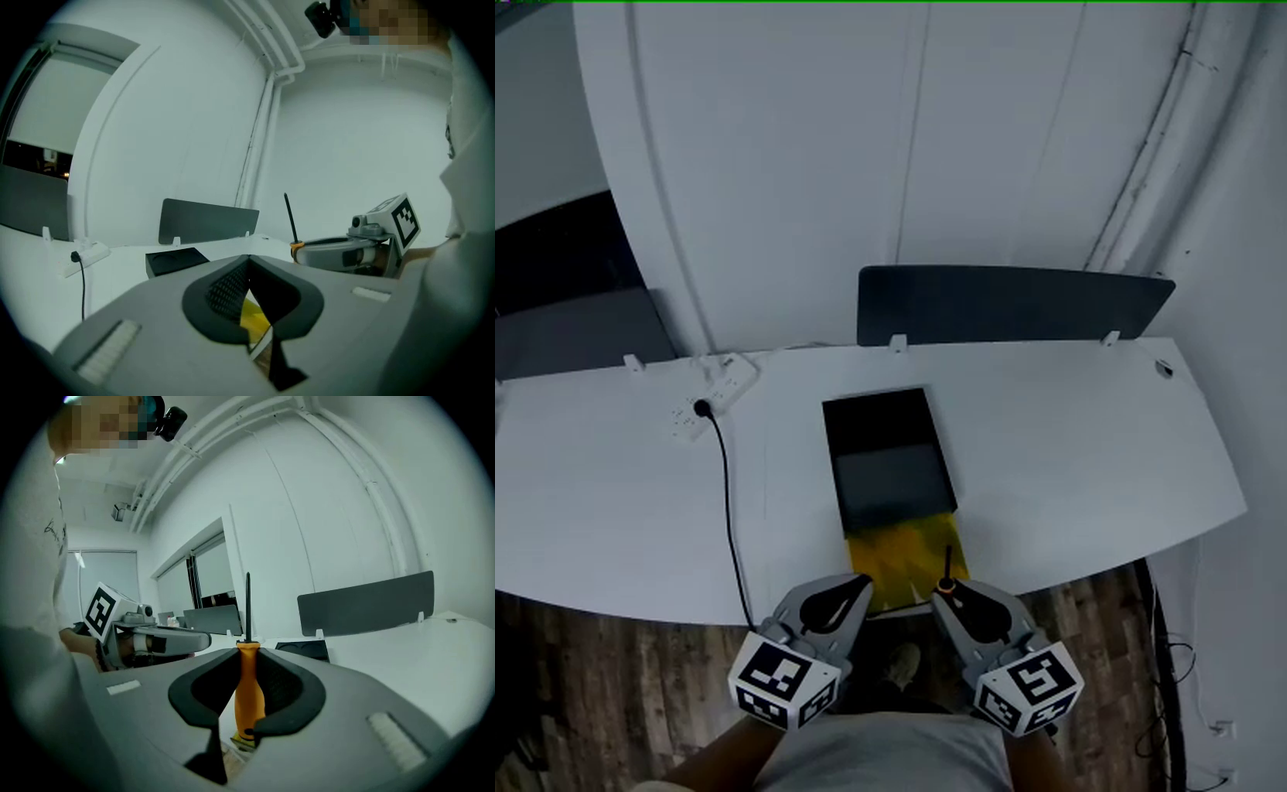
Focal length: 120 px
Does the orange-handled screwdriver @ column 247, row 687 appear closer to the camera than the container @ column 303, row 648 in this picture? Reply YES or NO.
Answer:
YES.
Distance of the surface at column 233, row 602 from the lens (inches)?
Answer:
46.7
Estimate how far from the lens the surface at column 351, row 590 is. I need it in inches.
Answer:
17.6
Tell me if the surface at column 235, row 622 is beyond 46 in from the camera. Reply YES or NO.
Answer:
NO.
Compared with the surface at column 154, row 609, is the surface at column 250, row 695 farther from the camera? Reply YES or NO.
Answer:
NO.
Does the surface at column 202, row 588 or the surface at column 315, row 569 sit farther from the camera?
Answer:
surface at column 202, row 588
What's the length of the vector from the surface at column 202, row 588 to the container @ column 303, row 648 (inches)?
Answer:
52.5
